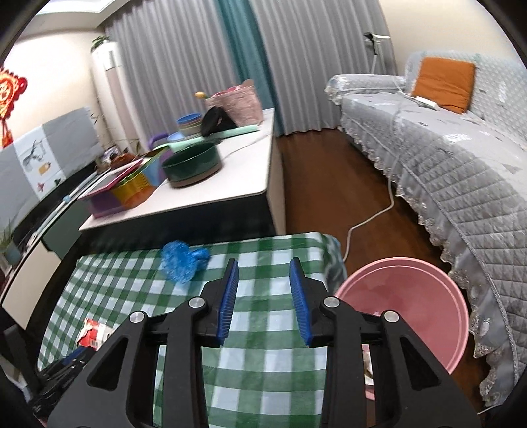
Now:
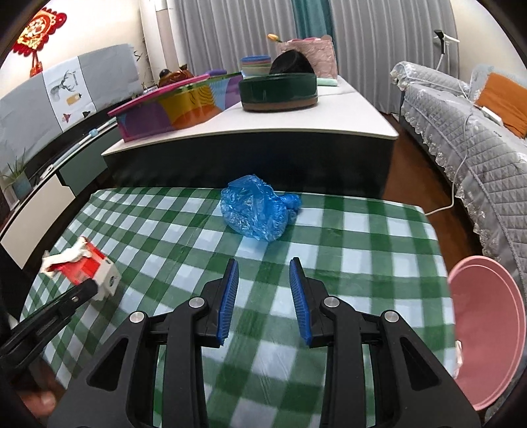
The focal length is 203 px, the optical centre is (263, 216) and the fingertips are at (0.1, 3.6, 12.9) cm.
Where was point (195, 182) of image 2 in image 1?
[149, 245]
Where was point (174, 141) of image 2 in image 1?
[126, 220]
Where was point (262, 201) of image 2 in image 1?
[180, 258]
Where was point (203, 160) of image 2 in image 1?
[148, 231]
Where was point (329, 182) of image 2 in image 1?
[234, 231]
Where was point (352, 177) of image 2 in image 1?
[252, 223]
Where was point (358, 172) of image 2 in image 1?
[257, 218]
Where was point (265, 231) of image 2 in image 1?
[181, 277]
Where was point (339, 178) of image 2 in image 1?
[241, 227]
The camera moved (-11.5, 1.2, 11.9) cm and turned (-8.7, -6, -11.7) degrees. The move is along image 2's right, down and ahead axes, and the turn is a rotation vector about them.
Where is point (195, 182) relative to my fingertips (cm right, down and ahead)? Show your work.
Same point in image 1: (149, 245)
Lens distortion: too large to triangulate
Depth by eye ≈ 33.8 cm
Right of the camera ≈ -11.8 cm
Down from the camera ≈ -5.9 cm
From the fingertips = (right, down, depth) − fingertips = (-11.8, -5.9, 33.8) − (0.1, 3.6, 12.9) = (-11.9, -9.5, 20.9) cm
Between the fingers? no
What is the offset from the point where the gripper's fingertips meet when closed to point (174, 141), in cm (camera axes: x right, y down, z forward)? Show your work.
Same point in image 1: (126, 220)
Lens distortion: too large to triangulate
Depth by eye ≈ 28.8 cm
Right of the camera ≈ -14.3 cm
Down from the camera ≈ -12.1 cm
From the fingertips = (right, down, depth) − fingertips = (-14.3, -12.1, 28.8) − (0.1, 3.6, 12.9) = (-14.4, -15.7, 15.9) cm
Between the fingers? no
